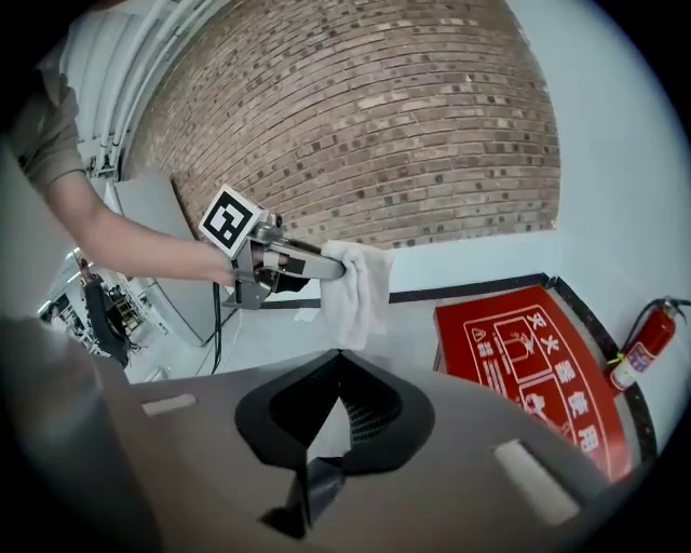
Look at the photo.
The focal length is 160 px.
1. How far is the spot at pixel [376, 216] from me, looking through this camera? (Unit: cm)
Roughly 82.7 cm.
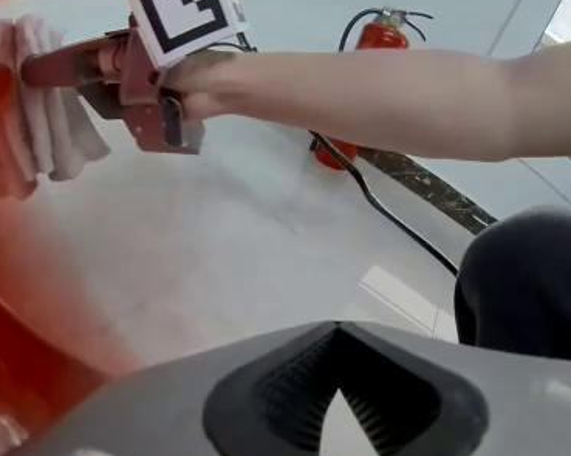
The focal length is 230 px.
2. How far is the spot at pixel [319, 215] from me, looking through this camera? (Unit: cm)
Roughly 52.6 cm.
